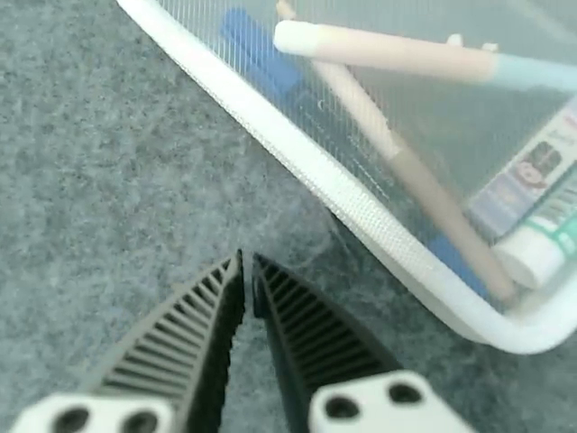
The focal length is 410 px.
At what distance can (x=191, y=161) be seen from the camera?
0.16 metres

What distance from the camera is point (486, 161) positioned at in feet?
0.49

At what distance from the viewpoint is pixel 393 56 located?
156 millimetres

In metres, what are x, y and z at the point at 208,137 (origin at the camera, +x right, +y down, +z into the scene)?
(-0.030, -0.032, 0.158)

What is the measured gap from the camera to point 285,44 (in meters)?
0.16

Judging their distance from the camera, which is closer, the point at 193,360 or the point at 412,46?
the point at 193,360

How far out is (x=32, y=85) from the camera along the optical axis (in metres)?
0.16

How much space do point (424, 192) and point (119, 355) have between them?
0.11 meters

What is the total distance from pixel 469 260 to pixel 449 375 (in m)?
0.04

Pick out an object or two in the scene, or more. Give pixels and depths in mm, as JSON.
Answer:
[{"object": "pouch", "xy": [424, 145], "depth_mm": 151}]

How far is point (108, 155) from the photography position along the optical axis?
0.516 ft

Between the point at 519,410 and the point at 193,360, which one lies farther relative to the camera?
the point at 519,410

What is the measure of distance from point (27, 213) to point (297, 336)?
12.0 centimetres

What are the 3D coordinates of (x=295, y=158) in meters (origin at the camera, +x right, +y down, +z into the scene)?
(0.003, -0.022, 0.145)

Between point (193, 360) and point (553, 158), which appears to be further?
point (553, 158)

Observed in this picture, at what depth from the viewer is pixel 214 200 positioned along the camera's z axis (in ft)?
0.51

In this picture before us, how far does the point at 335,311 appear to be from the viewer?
0.10 meters

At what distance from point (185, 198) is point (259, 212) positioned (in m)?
0.03
